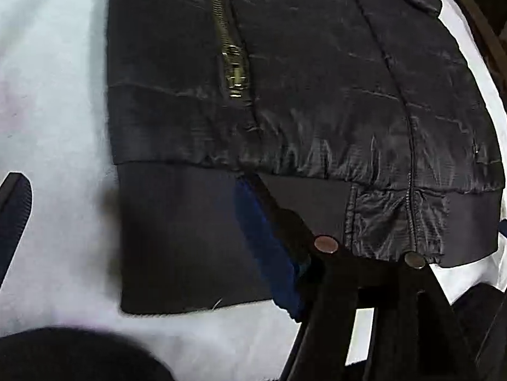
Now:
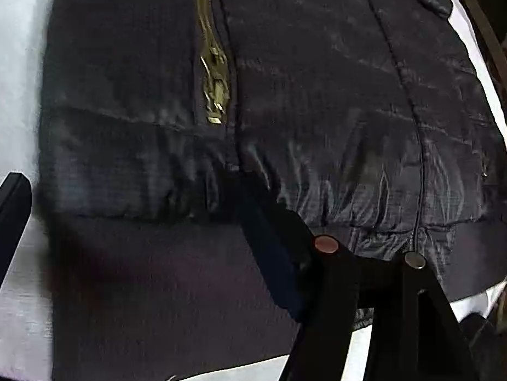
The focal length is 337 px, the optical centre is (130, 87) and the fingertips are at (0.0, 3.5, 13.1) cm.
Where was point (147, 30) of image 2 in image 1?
[176, 29]
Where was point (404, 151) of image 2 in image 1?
[392, 122]
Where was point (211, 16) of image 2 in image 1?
[225, 20]
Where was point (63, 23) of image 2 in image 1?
[117, 27]
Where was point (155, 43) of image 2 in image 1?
[183, 38]
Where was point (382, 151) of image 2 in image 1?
[371, 120]
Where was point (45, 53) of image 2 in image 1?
[106, 49]
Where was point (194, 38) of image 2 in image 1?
[215, 37]
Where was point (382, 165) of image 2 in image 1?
[372, 132]
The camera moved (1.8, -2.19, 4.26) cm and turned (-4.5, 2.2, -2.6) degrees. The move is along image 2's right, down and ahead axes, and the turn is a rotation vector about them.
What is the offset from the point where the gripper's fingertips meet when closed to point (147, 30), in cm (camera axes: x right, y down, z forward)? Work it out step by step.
Same point in image 1: (176, 29)
Lens distortion: small
Corrected for the turn = (176, 29) rotated by (4.5, -2.2, 2.6) degrees = (167, 4)
Parallax in y = 4 - 30 = -26 px
Pixels from centre = 4 - 87 = -83 px
Depth = (focal length · move down - pixels from centre · move ahead) / parallax = (337 · (-2.19) - (-83) · 4.26) / (-26) = (-738.03 - (-353.58)) / (-26) = -384.45 / (-26) = 14.8 cm
Right of the camera = (x - centre x) · depth / focal length = (147 - 130) · 14.8 / 337 = 0.7 cm
Down from the camera = (y - centre y) · depth / focal length = (30 - 87) · 14.8 / 337 = -2.5 cm
From the fingertips = (right, down, depth) - fingertips = (0.7, -2.5, 14.8) - (0.0, 3.5, 13.1) = (0.7, -6.0, 1.7) cm
Would the fingertips close on that exact spot? no
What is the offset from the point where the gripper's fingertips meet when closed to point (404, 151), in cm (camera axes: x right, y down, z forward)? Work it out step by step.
Same point in image 1: (392, 122)
Lens distortion: too large to triangulate
Estimated depth ≈ 15.9 cm
Right of the camera ≈ 17.5 cm
Down from the camera ≈ 4.1 cm
From the fingertips = (right, down, depth) - fingertips = (17.5, 4.1, 15.9) - (0.0, 3.5, 13.1) = (17.5, 0.6, 2.8) cm
Would the fingertips close on that exact spot? no
